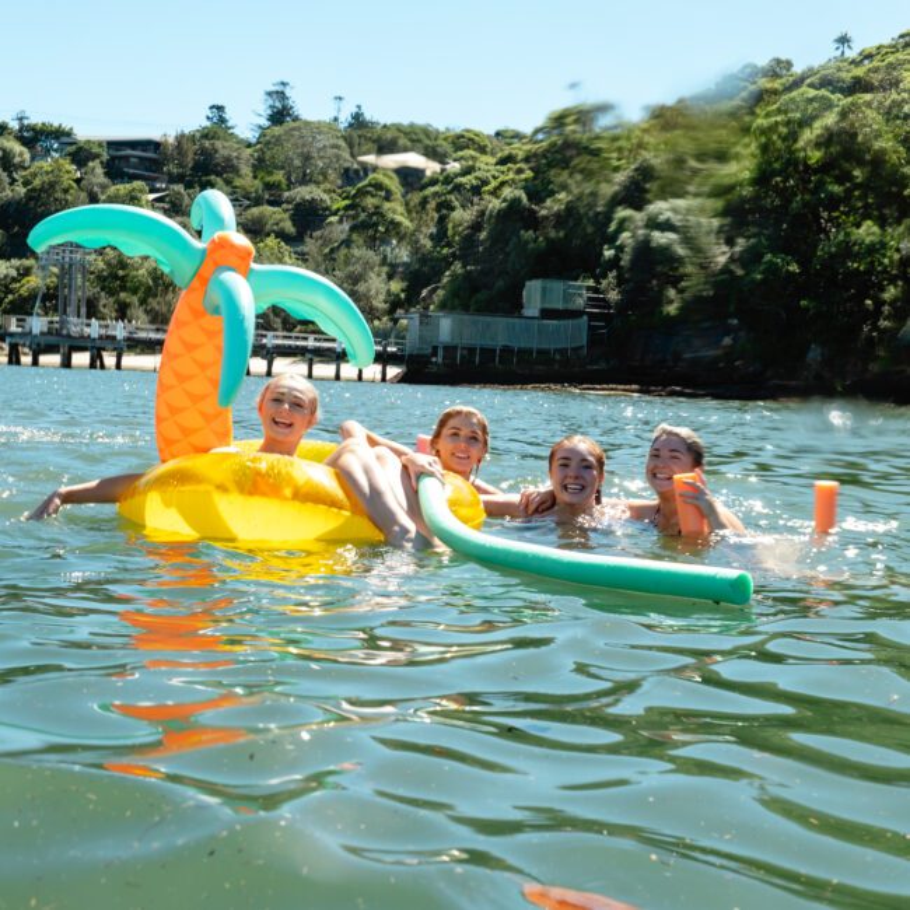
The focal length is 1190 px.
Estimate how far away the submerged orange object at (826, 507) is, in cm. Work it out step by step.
Edge pixels: (826, 480), (826, 534)
Physical span: about 31.5 cm
Span in pixels = 534 - 480 = 54 px
Depth = focal length * physical span / span in pixels = 1190 * 31.5 / 54 = 694.2 cm
